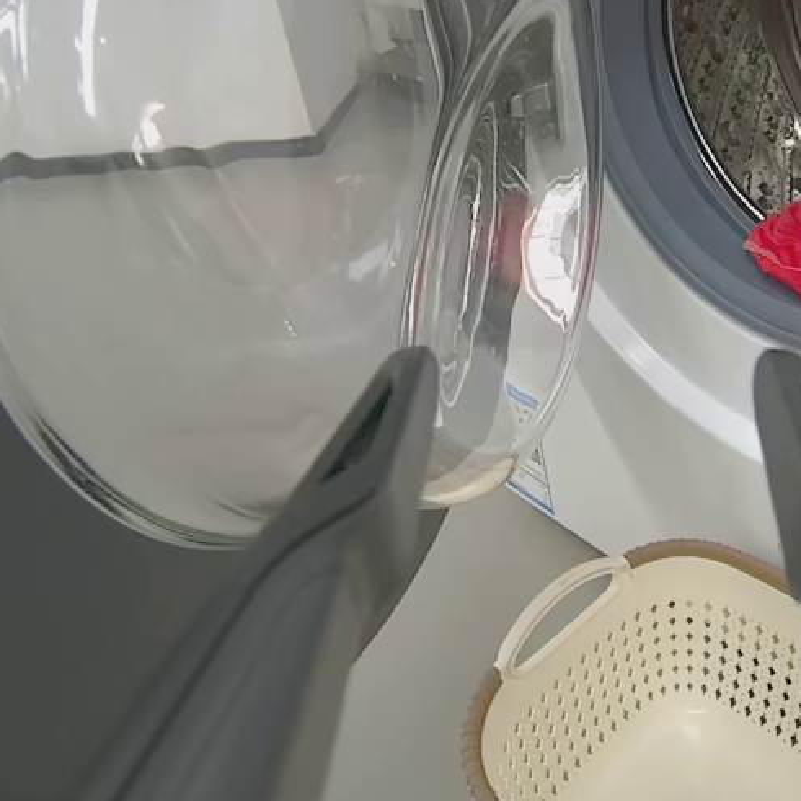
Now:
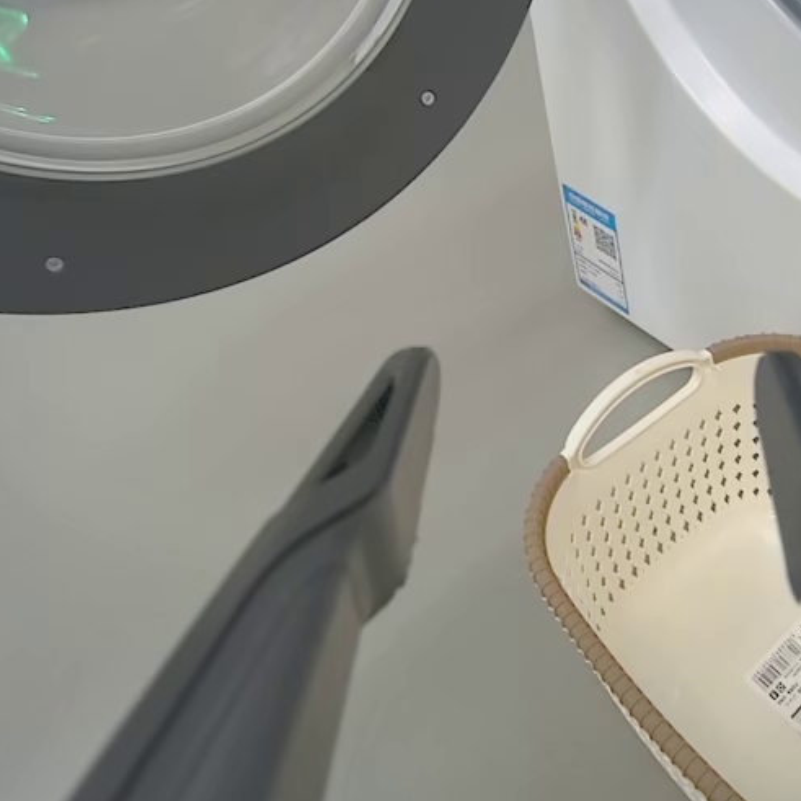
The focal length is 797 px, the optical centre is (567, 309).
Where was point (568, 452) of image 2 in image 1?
[501, 663]
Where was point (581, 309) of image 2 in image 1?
[512, 514]
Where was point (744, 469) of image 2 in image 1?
[665, 665]
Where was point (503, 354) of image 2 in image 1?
[436, 557]
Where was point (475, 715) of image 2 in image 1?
out of view
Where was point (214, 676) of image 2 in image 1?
on the gripper
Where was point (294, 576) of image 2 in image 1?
on the gripper
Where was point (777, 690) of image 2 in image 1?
out of view
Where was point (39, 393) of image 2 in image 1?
out of view
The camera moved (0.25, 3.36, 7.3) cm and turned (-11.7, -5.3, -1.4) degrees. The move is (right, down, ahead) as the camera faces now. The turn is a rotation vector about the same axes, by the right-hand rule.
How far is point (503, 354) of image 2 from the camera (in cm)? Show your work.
Same point in image 1: (436, 557)
Lens distortion: small
Corrected for the turn = (436, 557) rotated by (11.7, 5.3, 1.4) degrees = (511, 383)
Disparity in y = 383 - 354 = 29 px
Pixels from centre = 383 - 309 = 74 px
Depth = (focal length · move down - pixels from centre · move ahead) / disparity = (797 · 3.36 - 74 · 7.3) / 29 = (2677.92 - 540.2) / 29 = 2137.72 / 29 = 73.7 cm
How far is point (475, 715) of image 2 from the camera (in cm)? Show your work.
Same point in image 1: out of view, so can't triangulate
Estimated depth ≈ 48.8 cm
